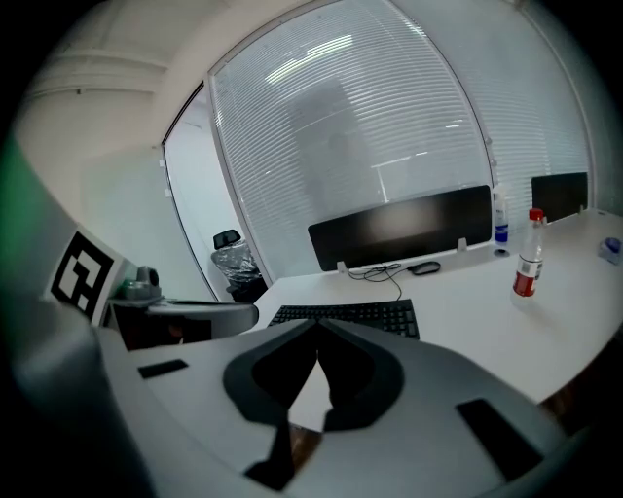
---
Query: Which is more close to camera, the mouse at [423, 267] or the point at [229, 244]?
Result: I'd say the mouse at [423, 267].
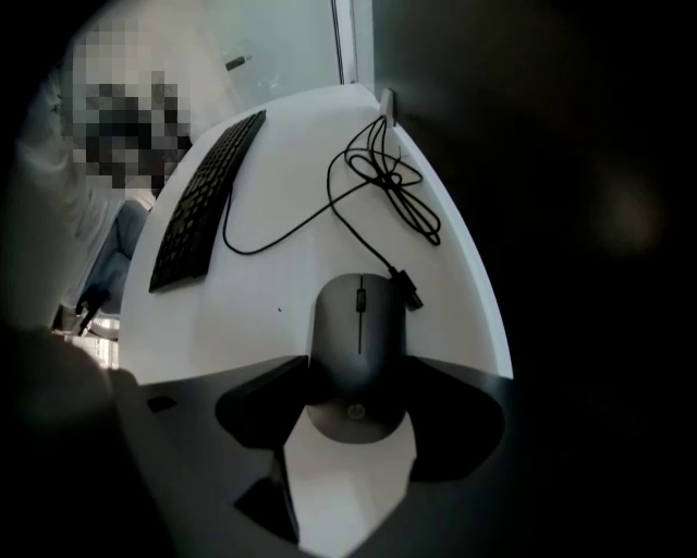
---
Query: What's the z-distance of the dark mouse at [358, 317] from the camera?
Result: Maybe 9.9 cm.
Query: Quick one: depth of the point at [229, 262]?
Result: Approximately 15.0 cm.
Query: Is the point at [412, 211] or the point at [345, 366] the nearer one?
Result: It's the point at [345, 366].
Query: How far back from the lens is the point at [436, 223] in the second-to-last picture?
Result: Depth: 47.4 cm.
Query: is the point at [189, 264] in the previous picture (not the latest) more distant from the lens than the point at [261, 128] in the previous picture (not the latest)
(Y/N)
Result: Y
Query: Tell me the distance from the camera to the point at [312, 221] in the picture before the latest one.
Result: That's 69.2 cm.
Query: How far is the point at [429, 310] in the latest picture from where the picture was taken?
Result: The camera is 12.0 cm from the point at [429, 310] in the latest picture.
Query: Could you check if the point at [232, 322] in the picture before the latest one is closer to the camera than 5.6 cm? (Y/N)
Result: N
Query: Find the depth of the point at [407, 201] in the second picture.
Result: Roughly 14.9 cm.
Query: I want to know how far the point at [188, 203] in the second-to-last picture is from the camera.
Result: 140.6 cm or so.
